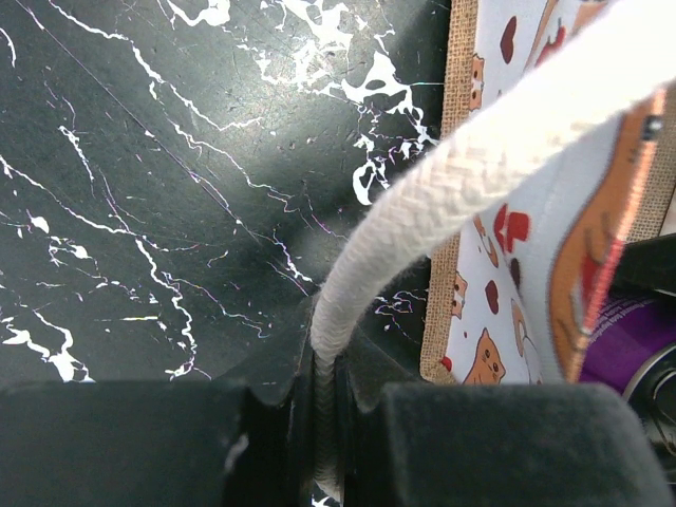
Input: what is distance of the spot at [218, 214] to the camera
[cm] Format: JSON
Output: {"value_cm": 20.9}
Input: Need the farther of the spot at [637, 379] and the spot at [337, 220] from the camera. Format: JSON
Output: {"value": "spot at [337, 220]"}
Input: Report the depth value at the spot at [248, 59]. [cm] Format: JSON
Output: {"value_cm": 19.4}
Input: distance from the spot at [337, 220] to the spot at [248, 59]? [cm] Format: JSON
Output: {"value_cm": 8.8}
